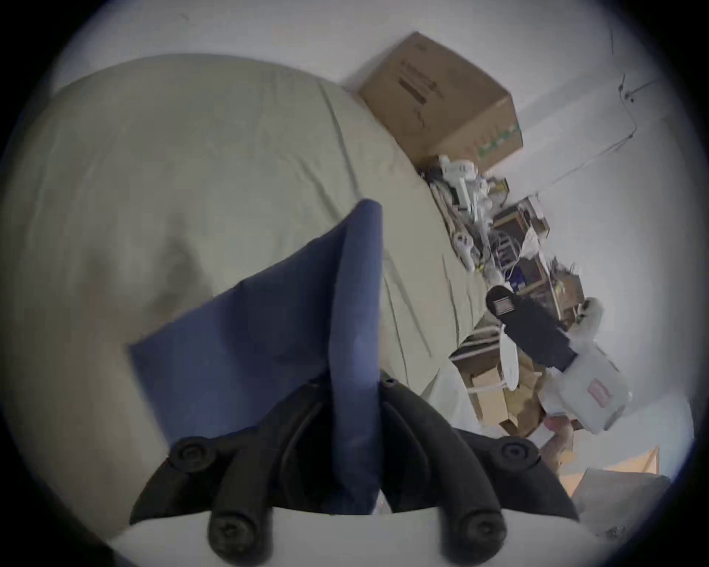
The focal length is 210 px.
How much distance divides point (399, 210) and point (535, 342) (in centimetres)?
39.7

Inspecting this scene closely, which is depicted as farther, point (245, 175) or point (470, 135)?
point (470, 135)

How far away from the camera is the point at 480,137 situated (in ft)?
2.01

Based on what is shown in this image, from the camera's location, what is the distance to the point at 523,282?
205.9 centimetres

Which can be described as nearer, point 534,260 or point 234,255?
point 234,255

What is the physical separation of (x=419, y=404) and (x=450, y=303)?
43.3 centimetres

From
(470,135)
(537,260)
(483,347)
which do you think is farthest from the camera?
(537,260)

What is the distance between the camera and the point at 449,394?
13.08 inches

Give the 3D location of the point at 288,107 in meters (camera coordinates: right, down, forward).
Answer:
(-0.166, -0.440, 0.383)

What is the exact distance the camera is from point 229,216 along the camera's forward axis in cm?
21.9

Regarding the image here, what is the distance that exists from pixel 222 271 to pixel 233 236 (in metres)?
0.05

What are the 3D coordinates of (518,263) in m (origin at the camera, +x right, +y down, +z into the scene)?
(2.012, -0.256, 2.072)

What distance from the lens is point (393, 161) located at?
58.6cm

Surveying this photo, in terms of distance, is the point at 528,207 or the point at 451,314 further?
the point at 528,207

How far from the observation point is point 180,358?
0.451 ft

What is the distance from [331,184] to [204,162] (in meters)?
0.22

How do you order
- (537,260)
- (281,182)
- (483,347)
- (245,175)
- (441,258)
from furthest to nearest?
(537,260) > (483,347) > (441,258) > (281,182) > (245,175)

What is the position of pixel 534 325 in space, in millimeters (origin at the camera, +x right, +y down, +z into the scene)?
(195, 45, 170)

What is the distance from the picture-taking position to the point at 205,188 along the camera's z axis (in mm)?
208

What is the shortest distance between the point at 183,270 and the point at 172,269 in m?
0.01

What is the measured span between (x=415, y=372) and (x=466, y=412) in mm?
152

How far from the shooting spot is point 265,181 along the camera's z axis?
0.27 m

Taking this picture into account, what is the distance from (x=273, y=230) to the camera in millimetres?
250
